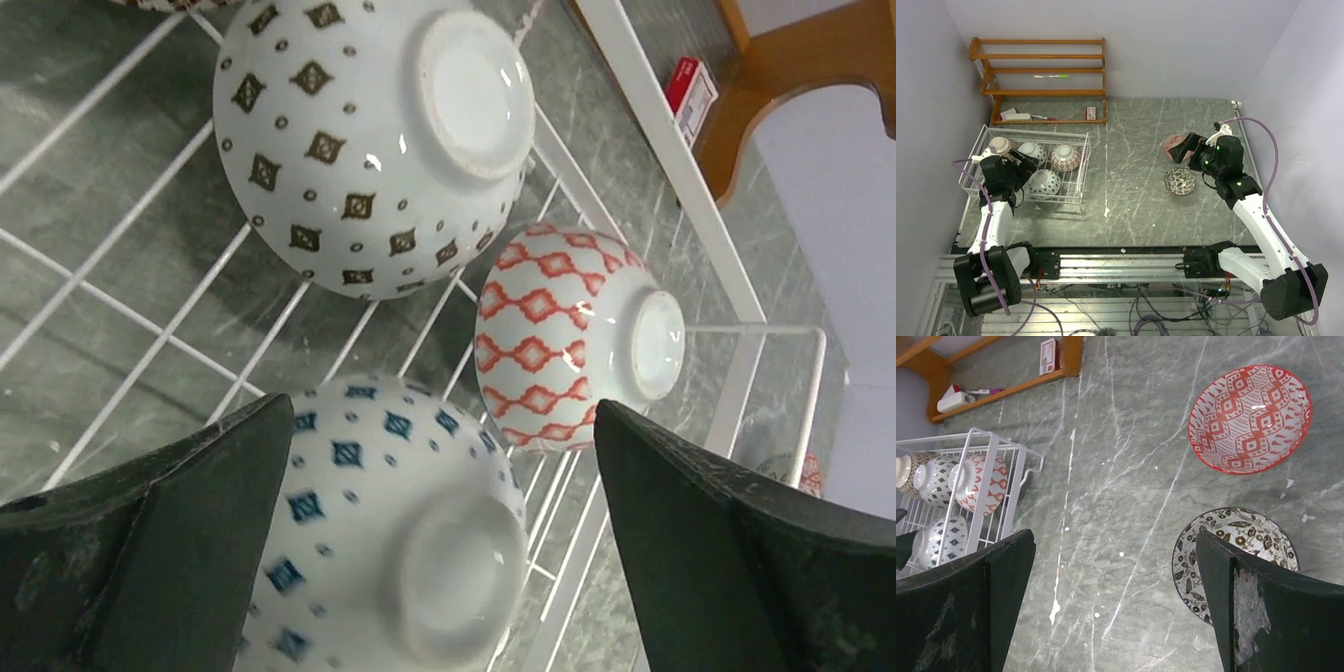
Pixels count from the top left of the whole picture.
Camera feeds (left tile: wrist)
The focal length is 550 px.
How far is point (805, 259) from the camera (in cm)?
70.6
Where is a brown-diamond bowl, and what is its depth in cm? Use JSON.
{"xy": [351, 140], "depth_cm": 14.8}
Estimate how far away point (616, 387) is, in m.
0.23
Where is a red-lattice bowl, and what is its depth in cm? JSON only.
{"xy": [560, 336], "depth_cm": 22.3}
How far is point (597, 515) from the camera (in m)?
0.38
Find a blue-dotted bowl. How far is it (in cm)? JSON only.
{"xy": [385, 541], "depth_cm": 14.1}
